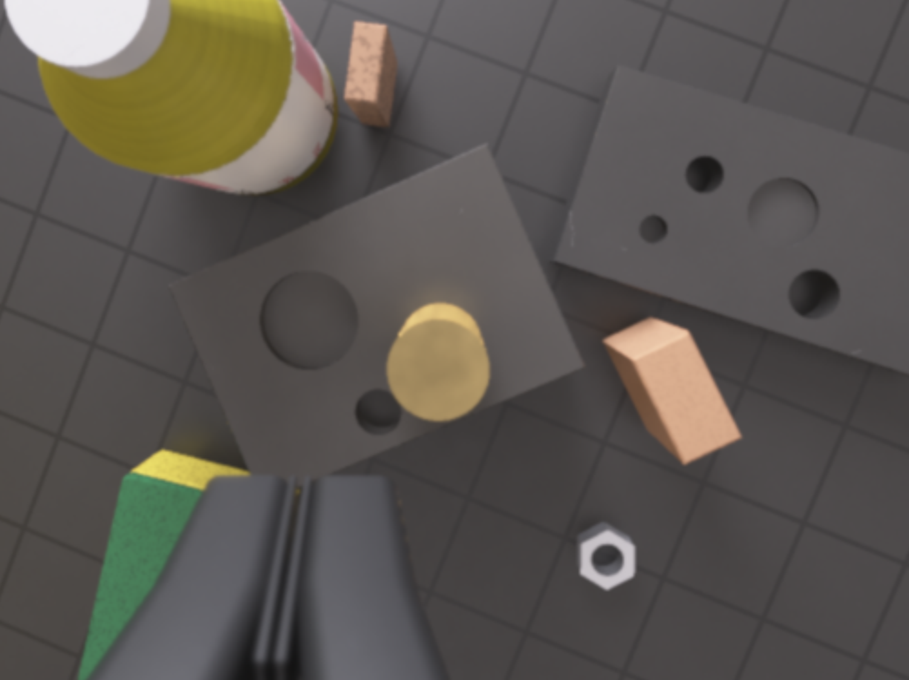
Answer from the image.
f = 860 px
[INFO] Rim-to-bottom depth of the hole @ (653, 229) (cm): 0.7
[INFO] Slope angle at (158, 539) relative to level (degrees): 0
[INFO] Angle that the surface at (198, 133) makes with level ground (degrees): 59
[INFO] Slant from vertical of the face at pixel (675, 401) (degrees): 90
